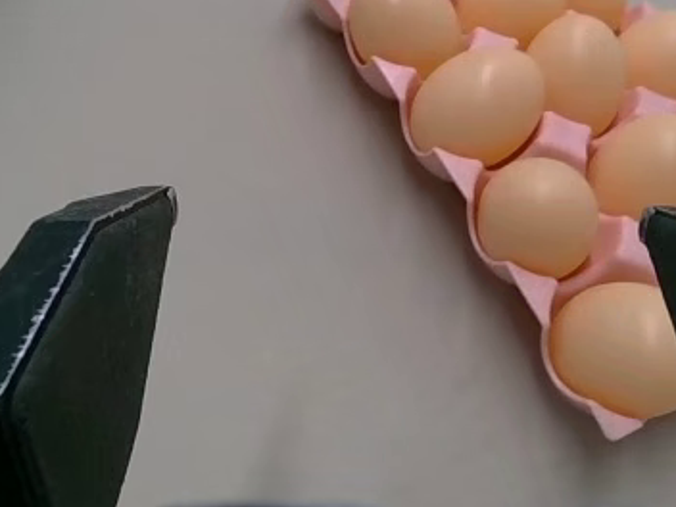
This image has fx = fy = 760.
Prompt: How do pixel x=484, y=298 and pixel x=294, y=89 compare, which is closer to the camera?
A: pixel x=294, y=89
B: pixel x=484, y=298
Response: B

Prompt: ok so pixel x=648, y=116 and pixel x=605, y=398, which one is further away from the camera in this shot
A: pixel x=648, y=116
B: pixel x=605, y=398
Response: A

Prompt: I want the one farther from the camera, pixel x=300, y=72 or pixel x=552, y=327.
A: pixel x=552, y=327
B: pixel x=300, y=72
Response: B

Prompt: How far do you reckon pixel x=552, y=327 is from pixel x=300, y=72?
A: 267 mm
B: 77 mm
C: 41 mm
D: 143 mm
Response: D

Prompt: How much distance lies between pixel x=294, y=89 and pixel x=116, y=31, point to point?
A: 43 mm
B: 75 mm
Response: B

